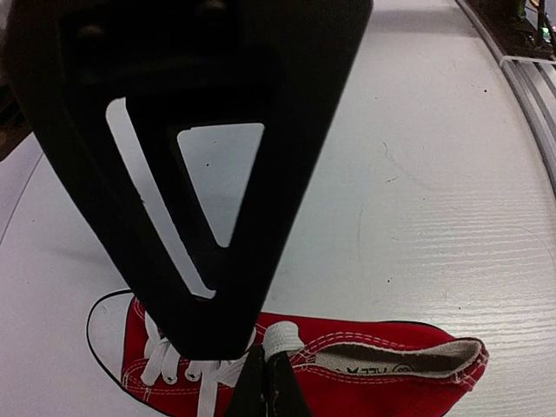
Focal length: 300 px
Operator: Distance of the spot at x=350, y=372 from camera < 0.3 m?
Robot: yep
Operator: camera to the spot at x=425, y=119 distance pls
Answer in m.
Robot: 0.232 m
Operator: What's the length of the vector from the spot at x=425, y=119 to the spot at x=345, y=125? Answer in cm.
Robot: 7.4 cm
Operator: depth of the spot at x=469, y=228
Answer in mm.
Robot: 177 mm
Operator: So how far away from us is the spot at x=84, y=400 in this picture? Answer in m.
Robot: 0.187 m
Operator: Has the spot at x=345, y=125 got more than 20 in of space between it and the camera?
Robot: nope
